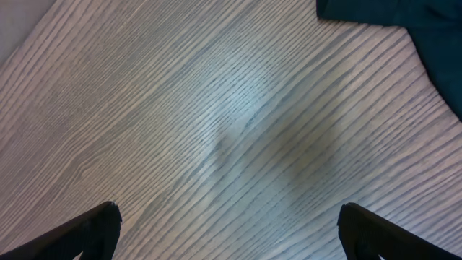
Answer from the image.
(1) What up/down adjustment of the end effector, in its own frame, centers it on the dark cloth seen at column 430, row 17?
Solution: up: 75 millimeters
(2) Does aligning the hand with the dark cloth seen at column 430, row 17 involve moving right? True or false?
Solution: true
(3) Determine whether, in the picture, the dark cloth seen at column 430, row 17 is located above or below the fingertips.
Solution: above
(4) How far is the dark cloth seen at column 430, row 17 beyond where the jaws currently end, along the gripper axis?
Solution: 160 millimeters
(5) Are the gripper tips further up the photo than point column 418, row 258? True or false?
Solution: true
